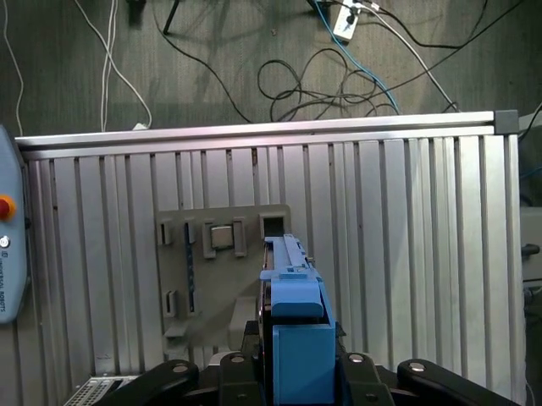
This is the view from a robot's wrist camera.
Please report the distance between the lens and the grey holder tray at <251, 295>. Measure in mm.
525 millimeters
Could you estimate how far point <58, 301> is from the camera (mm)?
531 millimeters
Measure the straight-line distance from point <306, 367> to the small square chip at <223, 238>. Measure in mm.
409 millimeters
